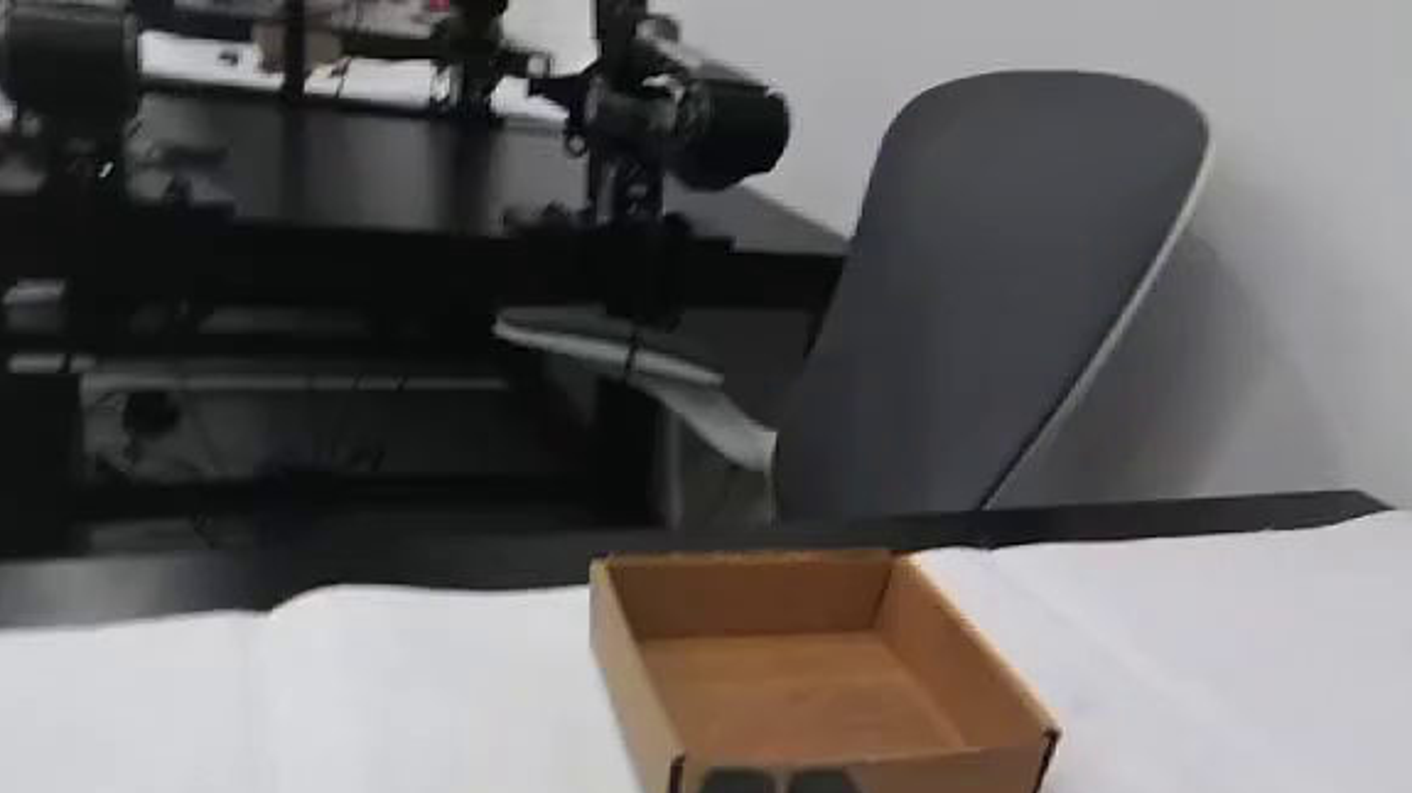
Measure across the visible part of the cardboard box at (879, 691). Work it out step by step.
Real span ≈ 16.4 cm
Endpoints: (611, 697), (1028, 688)
Span in pixels = √((1028 − 611)² + (697 − 688)²) = 417 px
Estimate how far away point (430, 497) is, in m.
2.155
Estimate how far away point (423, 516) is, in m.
2.141
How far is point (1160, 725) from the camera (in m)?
0.548
